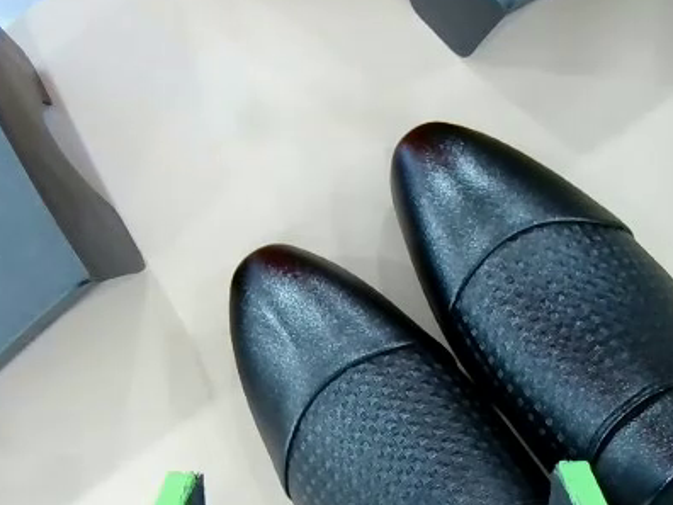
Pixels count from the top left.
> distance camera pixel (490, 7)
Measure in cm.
22.1
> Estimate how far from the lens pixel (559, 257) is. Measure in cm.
19.7
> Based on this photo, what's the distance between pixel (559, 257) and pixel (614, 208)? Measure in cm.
7.1
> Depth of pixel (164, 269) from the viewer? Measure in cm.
27.5
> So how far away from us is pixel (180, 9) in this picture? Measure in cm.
30.7
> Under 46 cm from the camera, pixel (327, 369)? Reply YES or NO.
YES.
